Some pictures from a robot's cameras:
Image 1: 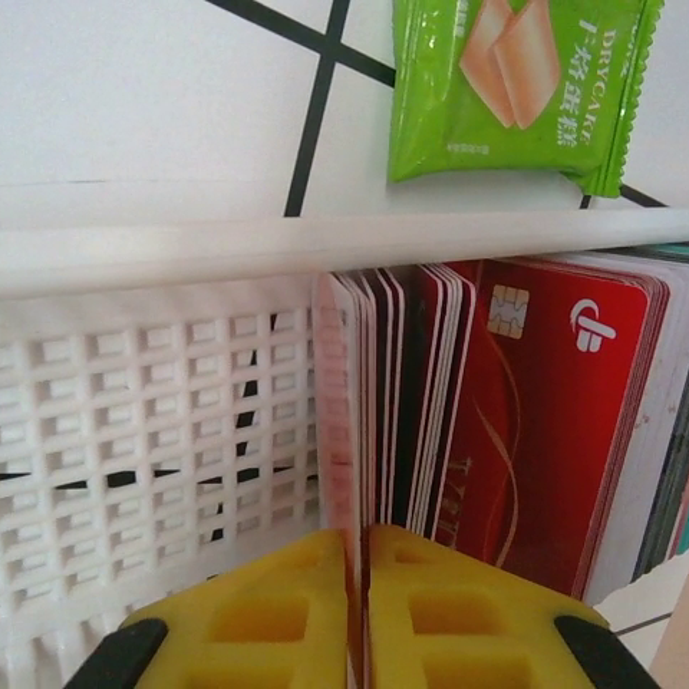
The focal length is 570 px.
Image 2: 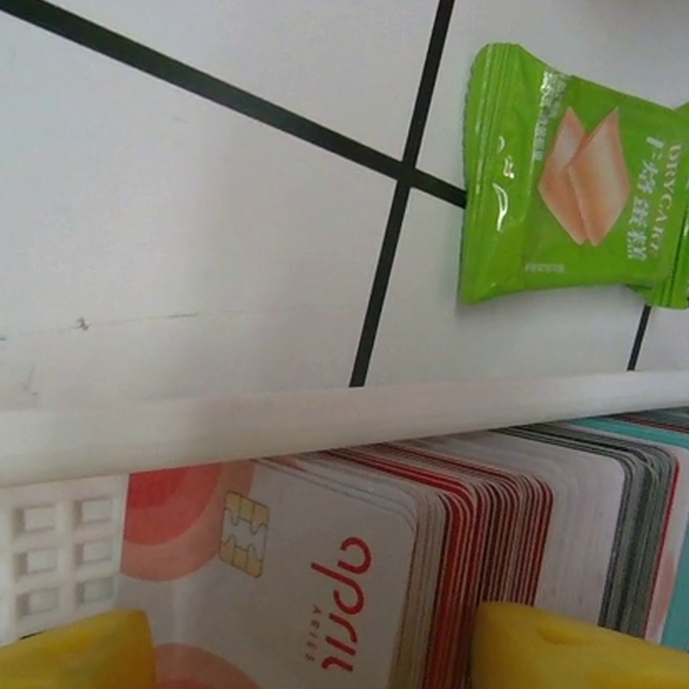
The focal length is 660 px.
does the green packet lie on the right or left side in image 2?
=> Right.
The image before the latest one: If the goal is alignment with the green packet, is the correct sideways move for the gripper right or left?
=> Right.
